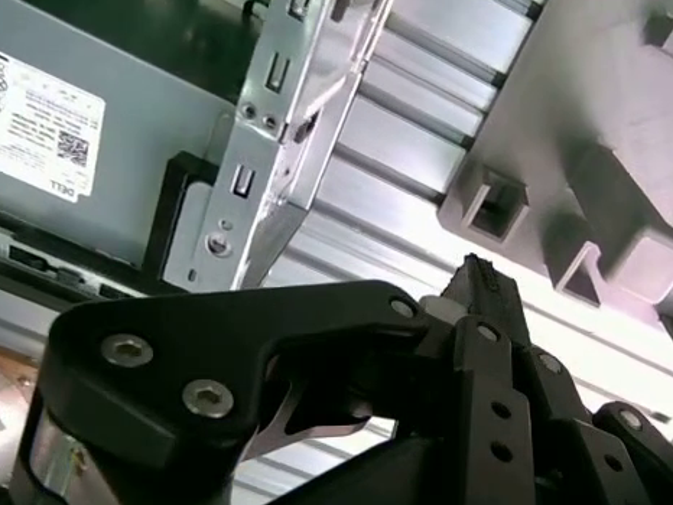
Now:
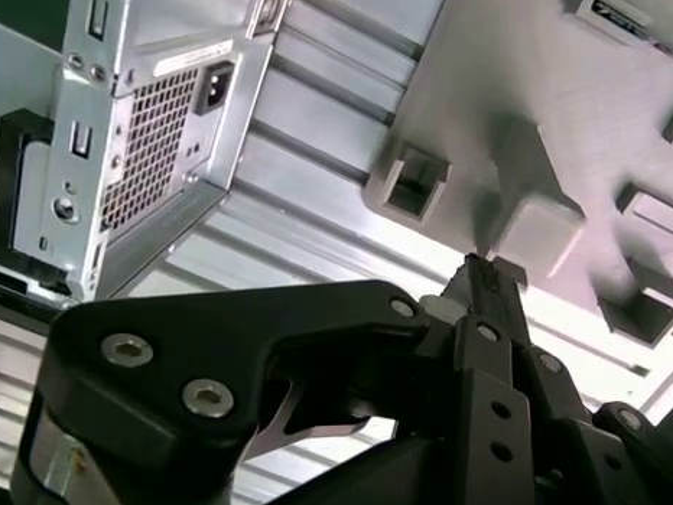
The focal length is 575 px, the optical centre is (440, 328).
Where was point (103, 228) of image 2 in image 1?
[247, 260]
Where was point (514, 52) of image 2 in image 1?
[595, 81]
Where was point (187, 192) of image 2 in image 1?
[275, 215]
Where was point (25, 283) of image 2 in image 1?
hidden
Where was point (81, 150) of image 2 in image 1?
[241, 191]
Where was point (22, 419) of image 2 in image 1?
hidden
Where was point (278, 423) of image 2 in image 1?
on the gripper
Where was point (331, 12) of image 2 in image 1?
[419, 42]
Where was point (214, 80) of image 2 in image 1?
hidden
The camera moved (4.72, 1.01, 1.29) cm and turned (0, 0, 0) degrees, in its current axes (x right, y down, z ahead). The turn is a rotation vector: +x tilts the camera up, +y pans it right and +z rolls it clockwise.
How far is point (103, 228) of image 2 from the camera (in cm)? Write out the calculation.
Match in image 1: (247, 260)
Lens distortion: small
With the camera's turn undone = (247, 260) rotated by (0, 0, 0) degrees = (247, 260)
Shift in x = 247 − 103 = 144 px
Pixels from centre = 247 − 440 = -193 px
Depth = (focal length × move right − pixels from centre × move ahead) ÷ shift = (575 × 4.72 − (-193) × 1.29) ÷ 144 = (2714 − (-248.97)) ÷ 144 = 2962.97 ÷ 144 = 20.6 cm
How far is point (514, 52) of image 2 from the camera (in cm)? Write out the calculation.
Match in image 1: (595, 81)
Lens distortion: small
With the camera's turn undone = (595, 81) rotated by (0, 0, 0) degrees = (595, 81)
Shift in x = 595 − 514 = 81 px
Pixels from centre = 595 − 440 = 155 px
Depth = (focal length × move right − pixels from centre × move ahead) ÷ shift = (575 × 4.72 − 155 × 1.29) ÷ 81 = (2714 − 199.95) ÷ 81 = 2514.05 ÷ 81 = 31.0 cm
